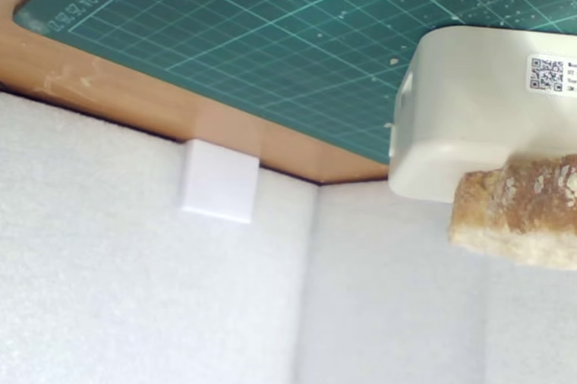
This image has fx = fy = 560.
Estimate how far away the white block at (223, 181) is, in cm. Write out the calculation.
Actual size: about 7.3 cm
Opposite edges: (183, 175), (256, 187)
Size in pixels = sqrt((256 - 183)^2 + (187 - 175)^2) = 74 px
Depth = focal length * actual size / size in pixels = 560 * 7.3 / 74 = 55.2 cm
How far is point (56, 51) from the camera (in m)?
0.348
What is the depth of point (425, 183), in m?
0.297
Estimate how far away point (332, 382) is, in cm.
54.8
